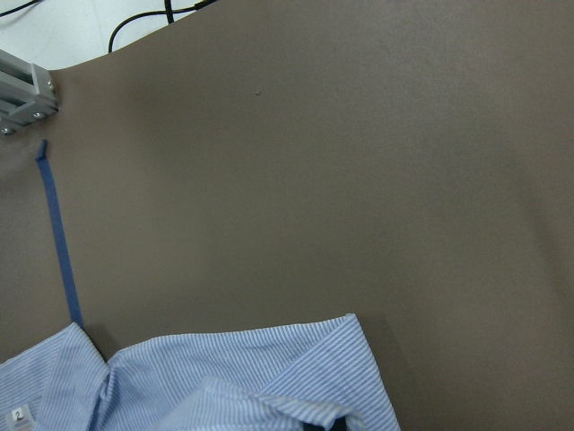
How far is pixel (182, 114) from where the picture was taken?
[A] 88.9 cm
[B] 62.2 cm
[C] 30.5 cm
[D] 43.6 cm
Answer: C
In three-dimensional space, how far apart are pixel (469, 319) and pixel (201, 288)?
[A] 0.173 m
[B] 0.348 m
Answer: A
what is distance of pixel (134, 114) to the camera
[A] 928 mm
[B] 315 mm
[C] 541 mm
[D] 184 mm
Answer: B
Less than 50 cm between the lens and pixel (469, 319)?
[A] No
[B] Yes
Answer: B
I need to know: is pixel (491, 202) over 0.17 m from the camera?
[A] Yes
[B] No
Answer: A
